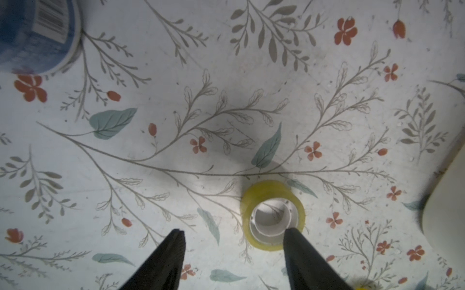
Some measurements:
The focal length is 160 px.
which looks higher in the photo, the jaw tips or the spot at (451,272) The jaw tips
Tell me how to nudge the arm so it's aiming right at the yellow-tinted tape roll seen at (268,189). 2.6 centimeters to the right / 0.8 centimeters up
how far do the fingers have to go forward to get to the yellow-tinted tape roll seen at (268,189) Roughly 2.8 centimeters
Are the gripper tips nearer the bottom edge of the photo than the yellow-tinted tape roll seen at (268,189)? Yes
